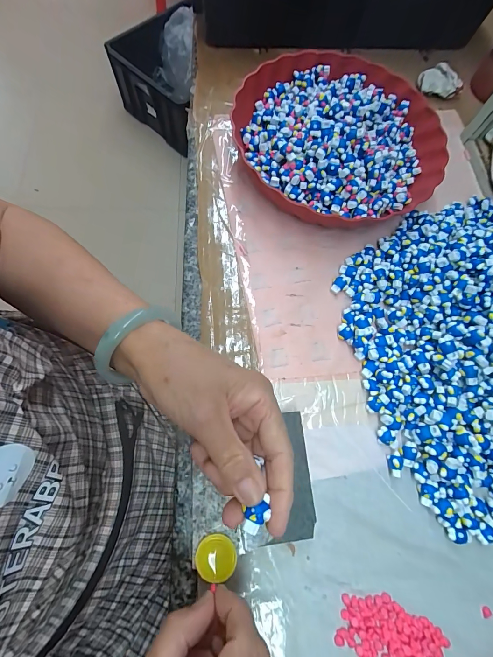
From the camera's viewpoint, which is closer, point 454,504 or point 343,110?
point 454,504

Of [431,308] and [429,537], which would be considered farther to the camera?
[431,308]

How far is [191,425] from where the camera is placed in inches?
6.90

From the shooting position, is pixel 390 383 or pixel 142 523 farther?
pixel 142 523

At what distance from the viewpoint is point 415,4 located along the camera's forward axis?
1.546ft

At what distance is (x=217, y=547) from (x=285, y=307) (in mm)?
215

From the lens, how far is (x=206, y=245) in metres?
0.34

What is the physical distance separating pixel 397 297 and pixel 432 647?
29.6 cm

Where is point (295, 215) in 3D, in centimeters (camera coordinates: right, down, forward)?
(5.5, -12.7, 35.0)

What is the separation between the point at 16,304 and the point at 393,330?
0.35 m

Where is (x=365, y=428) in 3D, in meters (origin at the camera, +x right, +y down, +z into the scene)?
(0.112, 0.094, 0.292)

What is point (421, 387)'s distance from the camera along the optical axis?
11.44 inches

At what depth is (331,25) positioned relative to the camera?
19.07 inches

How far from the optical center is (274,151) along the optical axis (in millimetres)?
350

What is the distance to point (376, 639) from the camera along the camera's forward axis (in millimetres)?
240

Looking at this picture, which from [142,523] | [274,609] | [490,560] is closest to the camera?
[274,609]

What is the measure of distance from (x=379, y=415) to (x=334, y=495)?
0.08 meters

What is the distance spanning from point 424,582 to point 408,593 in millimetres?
17

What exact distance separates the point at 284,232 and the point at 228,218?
0.07 metres

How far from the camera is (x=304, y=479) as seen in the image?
258 millimetres

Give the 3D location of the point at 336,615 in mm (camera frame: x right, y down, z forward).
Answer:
(71, 227, 245)

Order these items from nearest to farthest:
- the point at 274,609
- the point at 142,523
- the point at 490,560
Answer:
1. the point at 274,609
2. the point at 490,560
3. the point at 142,523

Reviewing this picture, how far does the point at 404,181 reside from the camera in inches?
14.74
